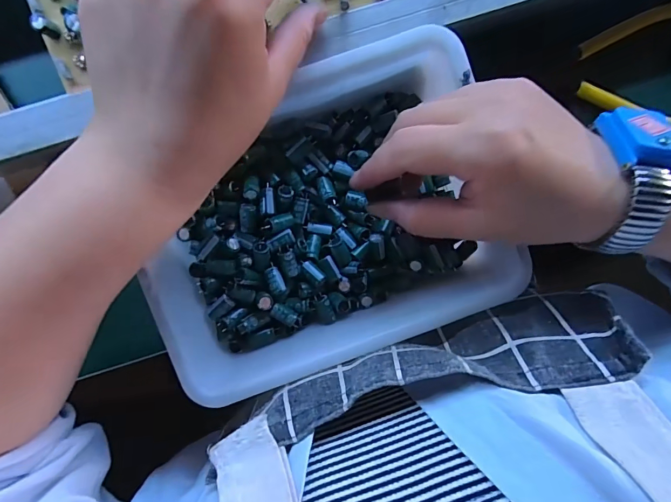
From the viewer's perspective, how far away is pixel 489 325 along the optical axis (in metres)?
0.227

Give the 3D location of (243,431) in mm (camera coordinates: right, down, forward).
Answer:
(-46, 90, 200)

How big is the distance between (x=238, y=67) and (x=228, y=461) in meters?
0.178

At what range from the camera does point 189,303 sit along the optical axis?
24.5 centimetres

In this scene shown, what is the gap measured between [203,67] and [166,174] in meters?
0.046

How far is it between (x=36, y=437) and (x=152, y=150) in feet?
0.520

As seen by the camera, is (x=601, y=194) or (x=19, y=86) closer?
(x=601, y=194)

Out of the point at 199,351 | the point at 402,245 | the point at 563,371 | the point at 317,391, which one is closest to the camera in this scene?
the point at 563,371

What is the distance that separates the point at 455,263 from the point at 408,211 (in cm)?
7.3

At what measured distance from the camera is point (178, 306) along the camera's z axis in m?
0.234

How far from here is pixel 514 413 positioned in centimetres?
17.5

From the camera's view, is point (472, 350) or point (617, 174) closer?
point (617, 174)

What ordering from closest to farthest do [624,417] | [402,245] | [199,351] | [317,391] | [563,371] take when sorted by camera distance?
[624,417] → [563,371] → [317,391] → [199,351] → [402,245]

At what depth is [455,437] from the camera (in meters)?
0.181

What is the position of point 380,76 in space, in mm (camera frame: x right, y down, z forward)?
(26, -103, 236)

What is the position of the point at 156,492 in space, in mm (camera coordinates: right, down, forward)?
(-104, 141, 235)

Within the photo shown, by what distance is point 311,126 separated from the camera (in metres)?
0.249

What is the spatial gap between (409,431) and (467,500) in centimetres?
3.9

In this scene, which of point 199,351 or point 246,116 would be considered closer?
point 246,116

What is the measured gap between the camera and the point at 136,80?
156mm

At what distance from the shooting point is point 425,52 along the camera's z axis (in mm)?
224

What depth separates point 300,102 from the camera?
0.767 feet

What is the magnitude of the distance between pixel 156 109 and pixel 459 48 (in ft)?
0.517
